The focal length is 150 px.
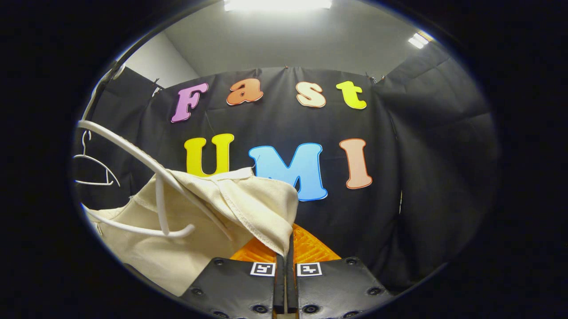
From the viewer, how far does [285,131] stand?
73.8 cm

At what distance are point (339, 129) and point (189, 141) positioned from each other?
2.916 ft

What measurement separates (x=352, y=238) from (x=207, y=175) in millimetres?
928

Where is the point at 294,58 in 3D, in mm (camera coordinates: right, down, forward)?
(162, -2009, 1768)

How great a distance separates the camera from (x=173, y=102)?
720 millimetres

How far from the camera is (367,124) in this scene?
792 millimetres

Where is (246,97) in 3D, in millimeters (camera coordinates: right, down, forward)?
(-239, -466, 773)

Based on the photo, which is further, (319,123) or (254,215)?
(319,123)

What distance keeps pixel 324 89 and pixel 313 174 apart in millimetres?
666

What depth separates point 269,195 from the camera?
0.137 meters

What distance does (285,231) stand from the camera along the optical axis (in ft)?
0.337

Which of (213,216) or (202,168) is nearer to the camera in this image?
(213,216)

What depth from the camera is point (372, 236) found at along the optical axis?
0.688 metres

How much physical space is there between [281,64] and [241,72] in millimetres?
1652

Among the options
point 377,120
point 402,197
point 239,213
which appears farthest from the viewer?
point 377,120

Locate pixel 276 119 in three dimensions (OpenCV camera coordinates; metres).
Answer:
(-0.045, -0.271, 0.750)

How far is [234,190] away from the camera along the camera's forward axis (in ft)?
0.402

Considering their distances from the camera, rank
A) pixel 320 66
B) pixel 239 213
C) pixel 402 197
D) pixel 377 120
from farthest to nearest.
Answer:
pixel 320 66 → pixel 377 120 → pixel 402 197 → pixel 239 213

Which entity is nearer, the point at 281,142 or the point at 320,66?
the point at 281,142

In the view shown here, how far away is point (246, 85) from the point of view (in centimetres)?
79.4

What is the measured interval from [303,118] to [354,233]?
834 mm

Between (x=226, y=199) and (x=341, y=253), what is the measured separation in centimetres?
90.8

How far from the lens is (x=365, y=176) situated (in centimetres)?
72.9
